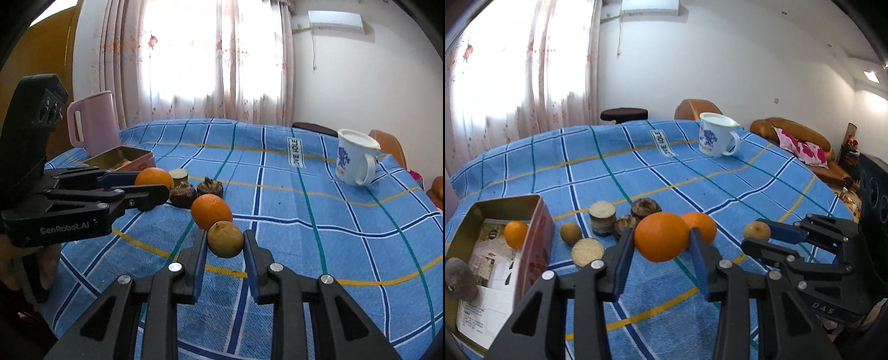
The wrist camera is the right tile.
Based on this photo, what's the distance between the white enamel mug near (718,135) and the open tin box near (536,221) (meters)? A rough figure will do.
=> 0.39
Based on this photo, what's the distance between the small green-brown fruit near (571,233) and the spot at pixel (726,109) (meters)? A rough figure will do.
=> 2.70
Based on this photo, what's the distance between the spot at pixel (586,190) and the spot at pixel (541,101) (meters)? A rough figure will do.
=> 1.40
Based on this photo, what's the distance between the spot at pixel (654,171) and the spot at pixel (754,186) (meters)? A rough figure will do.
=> 0.21
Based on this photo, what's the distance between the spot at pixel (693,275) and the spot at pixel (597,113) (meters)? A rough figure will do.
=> 2.52
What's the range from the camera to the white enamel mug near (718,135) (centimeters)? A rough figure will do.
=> 38
